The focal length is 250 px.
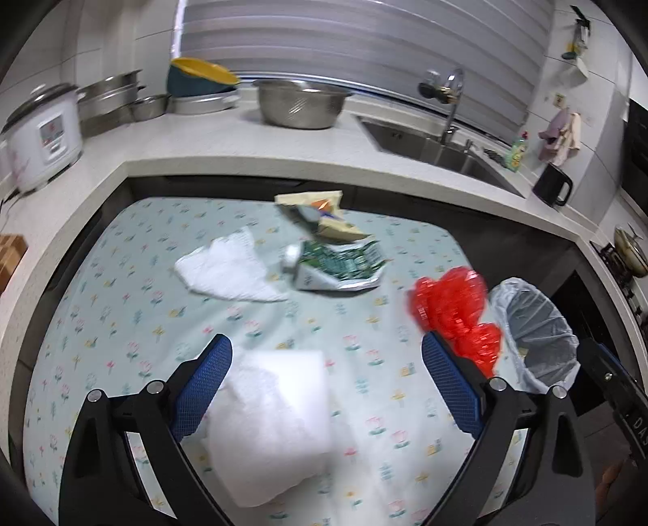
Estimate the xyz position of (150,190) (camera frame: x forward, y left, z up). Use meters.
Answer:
(0.419, 0.372, 0.153)

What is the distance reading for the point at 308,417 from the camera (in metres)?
0.177

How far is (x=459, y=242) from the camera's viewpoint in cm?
62.0

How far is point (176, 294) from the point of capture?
27.1cm

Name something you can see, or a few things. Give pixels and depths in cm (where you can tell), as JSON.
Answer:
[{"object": "crumpled white tissue", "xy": [276, 424], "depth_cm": 16.8}, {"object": "red plastic bag", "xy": [453, 311], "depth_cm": 25.2}, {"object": "flowered tablecloth", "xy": [122, 308], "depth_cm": 23.8}, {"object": "bin", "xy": [534, 331], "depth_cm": 40.1}, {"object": "rice cooker", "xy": [40, 137]}, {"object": "green wrapper", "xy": [340, 263], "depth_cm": 32.2}]

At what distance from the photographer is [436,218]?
0.549 metres

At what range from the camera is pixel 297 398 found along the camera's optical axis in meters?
0.186

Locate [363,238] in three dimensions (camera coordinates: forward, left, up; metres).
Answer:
(0.360, -0.057, 0.036)

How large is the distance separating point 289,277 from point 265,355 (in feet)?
0.420

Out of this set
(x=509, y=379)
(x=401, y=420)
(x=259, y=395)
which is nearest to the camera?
(x=259, y=395)

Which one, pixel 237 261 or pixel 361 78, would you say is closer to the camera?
pixel 237 261

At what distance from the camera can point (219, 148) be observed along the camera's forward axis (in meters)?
0.423

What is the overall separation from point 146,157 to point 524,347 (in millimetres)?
931

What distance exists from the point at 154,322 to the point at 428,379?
323 millimetres

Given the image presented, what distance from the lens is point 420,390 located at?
23.2 centimetres

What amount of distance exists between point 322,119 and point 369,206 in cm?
26.5

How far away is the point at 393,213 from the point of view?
20.93 inches

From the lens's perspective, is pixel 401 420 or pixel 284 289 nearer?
pixel 401 420
